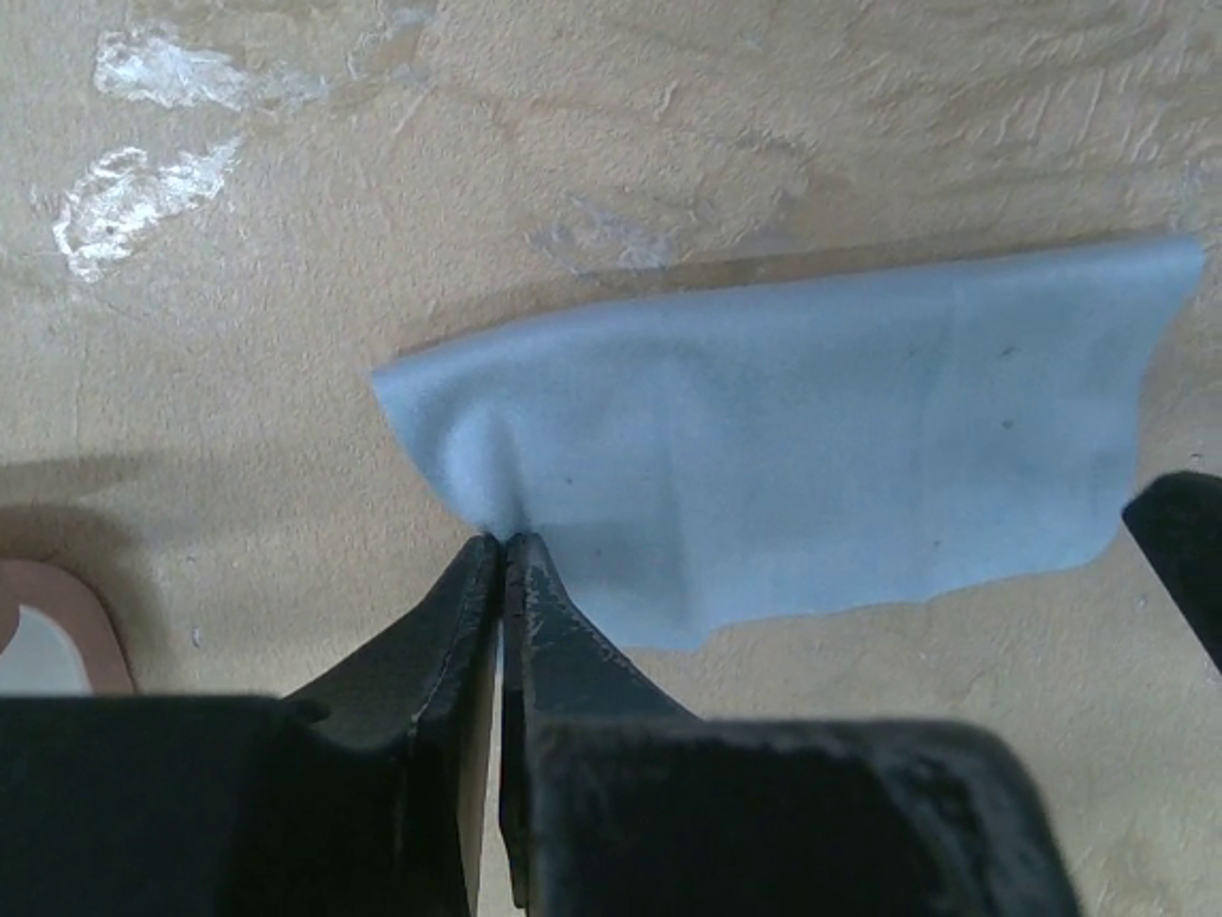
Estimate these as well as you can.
Query: Please, the length of the light blue cloth? I need it in meters. Round it.
Result: Around 0.13 meters, longest side.
